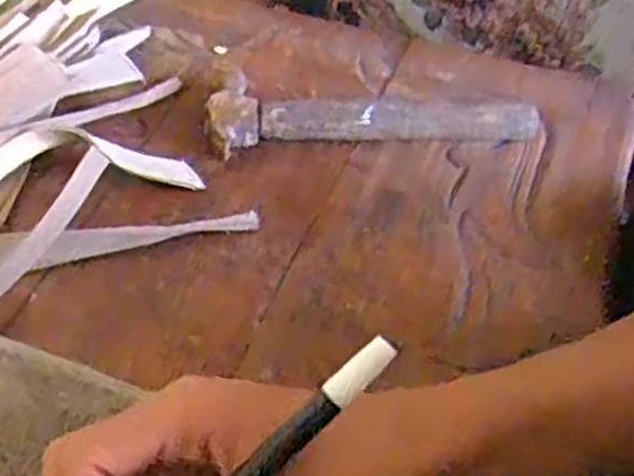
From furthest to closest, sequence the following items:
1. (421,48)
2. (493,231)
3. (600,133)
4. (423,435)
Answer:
1. (421,48)
2. (600,133)
3. (493,231)
4. (423,435)

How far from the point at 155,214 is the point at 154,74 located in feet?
0.514

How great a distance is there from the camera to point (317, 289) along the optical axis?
459 millimetres

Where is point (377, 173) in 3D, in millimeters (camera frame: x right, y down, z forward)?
(38, -41, 533)

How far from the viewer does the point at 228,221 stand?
18.97 inches

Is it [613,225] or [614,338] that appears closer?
[614,338]

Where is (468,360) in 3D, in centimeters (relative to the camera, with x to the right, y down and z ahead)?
(8.0, 6.4, 44.5)

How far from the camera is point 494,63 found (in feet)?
2.040

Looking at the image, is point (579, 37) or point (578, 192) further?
point (579, 37)

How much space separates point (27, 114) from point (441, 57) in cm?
30.4

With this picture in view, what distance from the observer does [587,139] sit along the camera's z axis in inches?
22.81

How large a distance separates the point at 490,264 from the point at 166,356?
0.628ft

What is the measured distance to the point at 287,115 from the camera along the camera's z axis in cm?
54.0

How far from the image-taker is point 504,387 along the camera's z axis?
324 millimetres

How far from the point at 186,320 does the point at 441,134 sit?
0.694ft

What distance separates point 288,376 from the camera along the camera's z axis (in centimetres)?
42.5

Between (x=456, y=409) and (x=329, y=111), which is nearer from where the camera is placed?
(x=456, y=409)

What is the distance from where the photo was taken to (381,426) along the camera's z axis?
31.4 centimetres

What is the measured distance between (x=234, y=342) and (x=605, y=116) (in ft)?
1.075

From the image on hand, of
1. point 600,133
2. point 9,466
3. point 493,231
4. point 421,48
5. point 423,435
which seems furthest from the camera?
point 421,48

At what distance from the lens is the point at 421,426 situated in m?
0.315

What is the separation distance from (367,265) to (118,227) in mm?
139

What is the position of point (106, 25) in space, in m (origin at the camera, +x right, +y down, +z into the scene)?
(-0.146, -0.147, 0.583)
